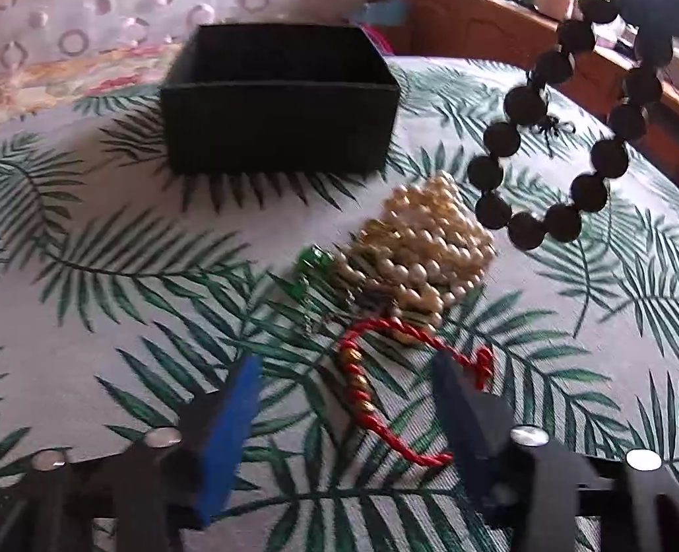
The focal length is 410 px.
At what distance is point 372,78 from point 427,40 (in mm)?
1746

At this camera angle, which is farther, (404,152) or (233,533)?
(404,152)

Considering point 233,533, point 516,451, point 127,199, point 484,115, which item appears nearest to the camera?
point 516,451

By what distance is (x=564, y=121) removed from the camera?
343 millimetres

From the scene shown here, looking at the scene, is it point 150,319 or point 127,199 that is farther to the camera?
point 127,199

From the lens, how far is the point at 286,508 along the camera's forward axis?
0.379ft

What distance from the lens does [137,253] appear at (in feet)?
0.58

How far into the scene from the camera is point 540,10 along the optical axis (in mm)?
1274

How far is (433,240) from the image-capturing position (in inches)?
7.04

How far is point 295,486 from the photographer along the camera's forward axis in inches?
4.75

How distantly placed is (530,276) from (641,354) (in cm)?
7.8

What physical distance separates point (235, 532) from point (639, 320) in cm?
22.2

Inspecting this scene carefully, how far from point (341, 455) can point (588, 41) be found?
0.16 m

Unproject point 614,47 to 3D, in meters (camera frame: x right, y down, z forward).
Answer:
(1.022, -0.835, 1.072)

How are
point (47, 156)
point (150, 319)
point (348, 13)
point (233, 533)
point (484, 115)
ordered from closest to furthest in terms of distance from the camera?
point (233, 533)
point (150, 319)
point (47, 156)
point (484, 115)
point (348, 13)

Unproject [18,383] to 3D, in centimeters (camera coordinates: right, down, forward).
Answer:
(-13.2, 4.6, 12.4)

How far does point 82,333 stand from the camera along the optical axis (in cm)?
14.5

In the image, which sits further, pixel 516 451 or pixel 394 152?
pixel 394 152

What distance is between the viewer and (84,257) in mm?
171

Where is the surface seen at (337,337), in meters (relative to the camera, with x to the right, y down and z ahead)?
(-0.001, 0.024, 0.161)

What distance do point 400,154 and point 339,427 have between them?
0.18 metres

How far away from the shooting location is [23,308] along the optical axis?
5.77 inches

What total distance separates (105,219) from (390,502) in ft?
0.62
